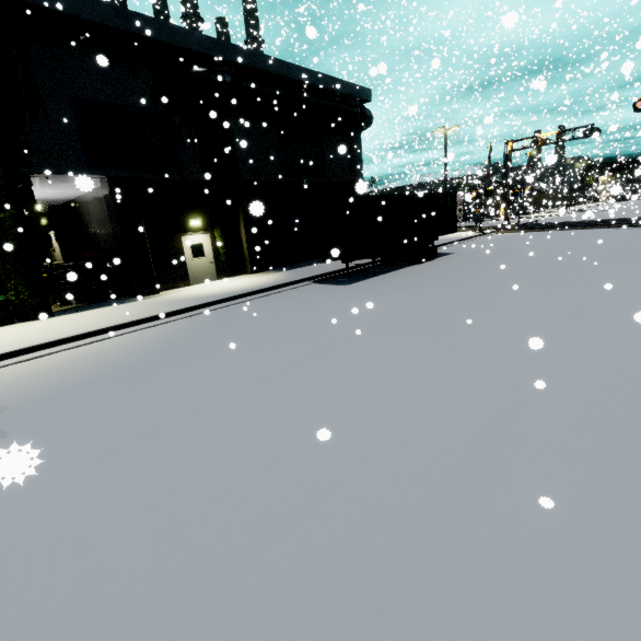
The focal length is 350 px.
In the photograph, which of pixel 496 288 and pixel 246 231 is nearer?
pixel 496 288

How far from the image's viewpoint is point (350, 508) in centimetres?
334

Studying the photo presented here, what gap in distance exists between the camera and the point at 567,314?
8.36m

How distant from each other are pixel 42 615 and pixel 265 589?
170 centimetres

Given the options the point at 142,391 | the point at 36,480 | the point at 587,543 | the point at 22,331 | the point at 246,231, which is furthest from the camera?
the point at 246,231

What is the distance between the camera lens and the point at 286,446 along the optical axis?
14.3 feet

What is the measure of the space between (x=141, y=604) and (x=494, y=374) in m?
5.39

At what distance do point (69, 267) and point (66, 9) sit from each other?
12.4 meters

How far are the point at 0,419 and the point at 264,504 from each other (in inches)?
212

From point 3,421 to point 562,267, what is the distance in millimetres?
17564

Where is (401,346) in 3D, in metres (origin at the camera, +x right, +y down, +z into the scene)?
(1.71, 0.55, 7.36)

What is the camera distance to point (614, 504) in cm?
311

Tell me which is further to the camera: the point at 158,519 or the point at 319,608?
the point at 158,519

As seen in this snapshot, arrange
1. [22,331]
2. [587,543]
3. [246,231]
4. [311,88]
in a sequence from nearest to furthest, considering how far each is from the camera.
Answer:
[587,543] < [22,331] < [246,231] < [311,88]

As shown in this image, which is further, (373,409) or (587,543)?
(373,409)

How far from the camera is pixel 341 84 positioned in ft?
71.4

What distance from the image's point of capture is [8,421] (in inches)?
227

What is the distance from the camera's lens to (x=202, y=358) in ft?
25.7

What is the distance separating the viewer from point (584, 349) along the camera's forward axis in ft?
20.8

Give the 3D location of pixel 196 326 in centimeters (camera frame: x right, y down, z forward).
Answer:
(-378, 19, 1061)

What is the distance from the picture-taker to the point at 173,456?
4.40 meters

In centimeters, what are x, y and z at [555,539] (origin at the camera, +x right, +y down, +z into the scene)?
(191, 179, 283)

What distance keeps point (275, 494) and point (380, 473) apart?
114 cm
